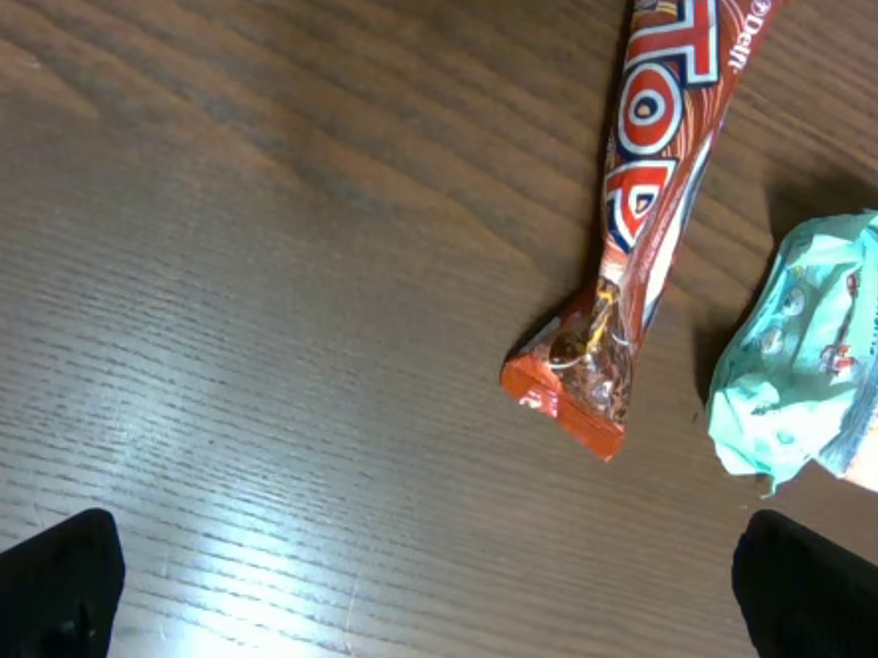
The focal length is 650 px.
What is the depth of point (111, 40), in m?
0.204
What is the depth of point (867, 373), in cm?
25.2
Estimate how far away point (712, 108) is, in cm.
21.4
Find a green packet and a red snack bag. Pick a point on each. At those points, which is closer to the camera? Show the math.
Green packet: at (793, 363), depth ≈ 24.1 cm
Red snack bag: at (702, 16), depth ≈ 20.9 cm
Compare the depths: 20.9 < 24.1
Closer: red snack bag
